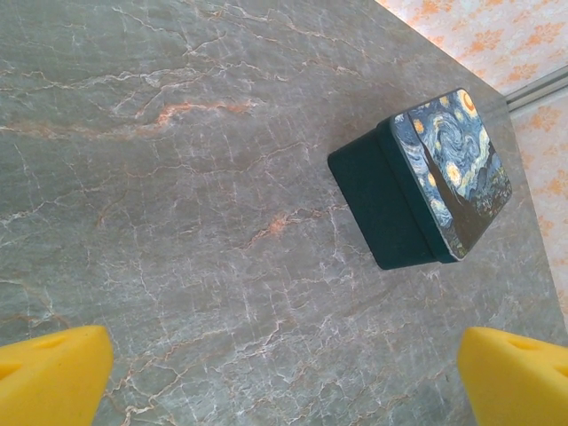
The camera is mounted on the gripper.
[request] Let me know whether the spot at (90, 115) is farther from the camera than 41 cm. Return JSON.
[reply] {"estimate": false}
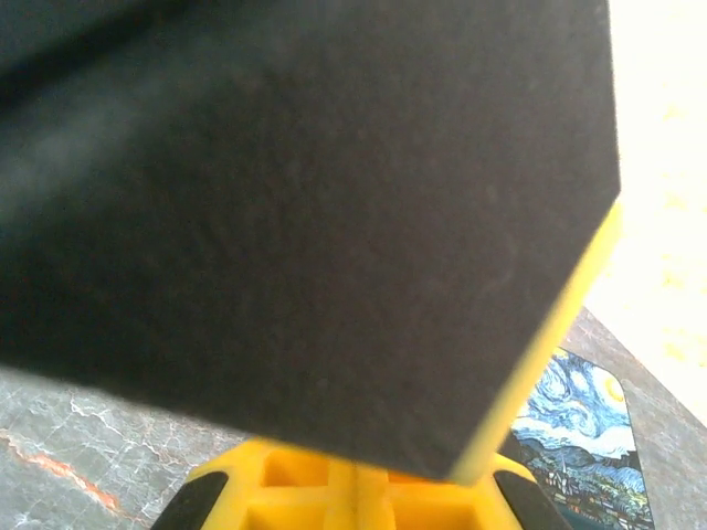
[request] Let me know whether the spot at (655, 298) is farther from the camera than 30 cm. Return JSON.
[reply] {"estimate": true}
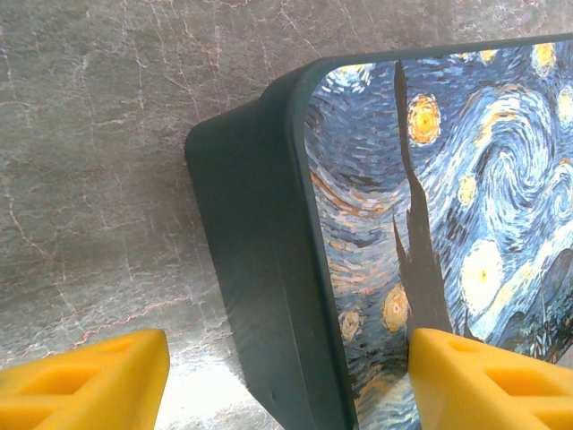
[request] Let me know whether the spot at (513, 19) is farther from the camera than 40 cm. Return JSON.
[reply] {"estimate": false}
